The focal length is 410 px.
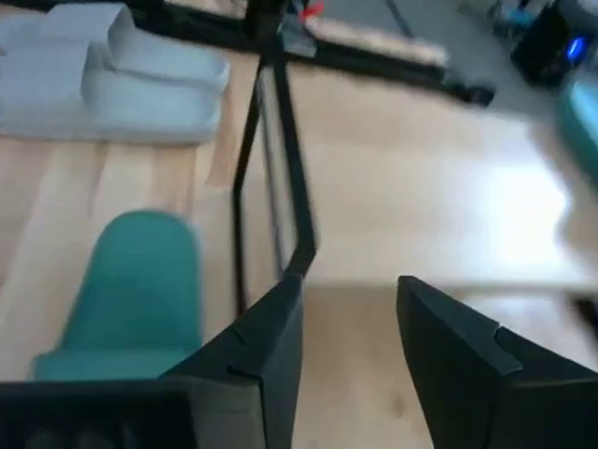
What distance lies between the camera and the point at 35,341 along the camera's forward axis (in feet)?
0.969

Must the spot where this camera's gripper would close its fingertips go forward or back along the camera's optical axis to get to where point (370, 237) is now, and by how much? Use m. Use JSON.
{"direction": "forward", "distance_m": 0.131}

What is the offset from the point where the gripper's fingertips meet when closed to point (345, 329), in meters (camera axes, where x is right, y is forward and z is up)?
(0.026, 0.258, -0.077)

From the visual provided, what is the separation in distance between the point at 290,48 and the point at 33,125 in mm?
381

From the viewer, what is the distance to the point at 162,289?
0.309 m

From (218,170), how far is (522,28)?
13.758 feet

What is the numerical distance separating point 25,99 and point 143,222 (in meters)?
0.173

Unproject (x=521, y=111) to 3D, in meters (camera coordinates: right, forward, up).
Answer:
(1.584, 2.780, 0.803)

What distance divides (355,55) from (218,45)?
0.767 feet

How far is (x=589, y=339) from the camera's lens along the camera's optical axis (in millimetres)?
435

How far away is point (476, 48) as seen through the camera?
3.299 metres

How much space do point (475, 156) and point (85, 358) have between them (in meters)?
0.314

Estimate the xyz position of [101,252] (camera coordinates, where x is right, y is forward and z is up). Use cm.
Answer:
(-14.9, 31.6, -2.1)

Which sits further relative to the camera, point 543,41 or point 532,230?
point 543,41

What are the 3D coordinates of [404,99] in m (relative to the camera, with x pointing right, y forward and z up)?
(0.094, 0.355, 0.112)

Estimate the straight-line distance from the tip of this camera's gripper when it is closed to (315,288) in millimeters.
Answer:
105

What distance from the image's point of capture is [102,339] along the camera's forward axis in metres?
0.277

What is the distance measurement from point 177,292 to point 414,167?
200 mm

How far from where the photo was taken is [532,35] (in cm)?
319.8

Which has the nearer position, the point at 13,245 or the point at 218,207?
the point at 13,245

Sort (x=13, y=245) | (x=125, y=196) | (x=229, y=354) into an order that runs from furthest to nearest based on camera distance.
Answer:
(x=125, y=196) → (x=13, y=245) → (x=229, y=354)

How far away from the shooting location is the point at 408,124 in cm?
33.2

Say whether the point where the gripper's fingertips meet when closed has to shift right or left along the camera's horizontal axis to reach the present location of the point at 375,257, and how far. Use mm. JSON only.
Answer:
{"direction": "right", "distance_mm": 27}

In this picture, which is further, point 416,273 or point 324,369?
point 324,369

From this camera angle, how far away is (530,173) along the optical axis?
1.104 feet

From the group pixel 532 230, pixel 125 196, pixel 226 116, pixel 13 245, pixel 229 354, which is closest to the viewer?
pixel 229 354

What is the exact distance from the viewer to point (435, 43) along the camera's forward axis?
3127 mm
